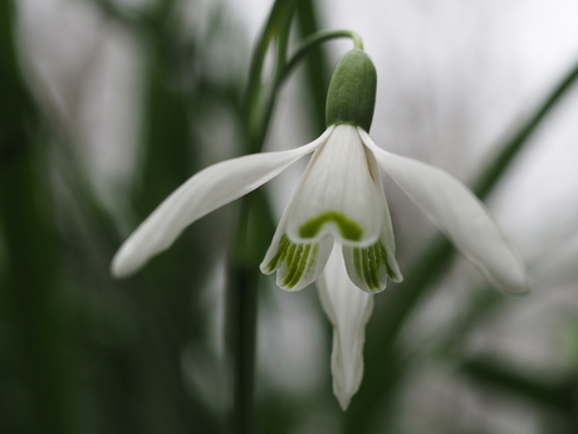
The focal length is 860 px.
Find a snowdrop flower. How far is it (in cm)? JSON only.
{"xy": [338, 219], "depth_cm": 7.2}
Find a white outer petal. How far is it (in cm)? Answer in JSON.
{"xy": [202, 203], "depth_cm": 6.9}
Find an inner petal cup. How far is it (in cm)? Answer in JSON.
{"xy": [337, 194], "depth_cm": 7.3}
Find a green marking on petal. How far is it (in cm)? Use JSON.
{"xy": [338, 220], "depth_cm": 7.2}
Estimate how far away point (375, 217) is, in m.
0.072
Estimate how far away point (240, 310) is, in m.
0.092
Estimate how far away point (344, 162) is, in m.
0.075
